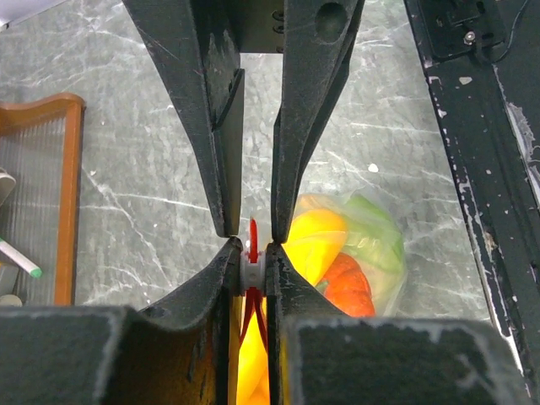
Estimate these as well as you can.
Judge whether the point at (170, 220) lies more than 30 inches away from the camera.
No

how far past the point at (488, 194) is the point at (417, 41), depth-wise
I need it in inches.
2.2

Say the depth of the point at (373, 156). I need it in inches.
15.3

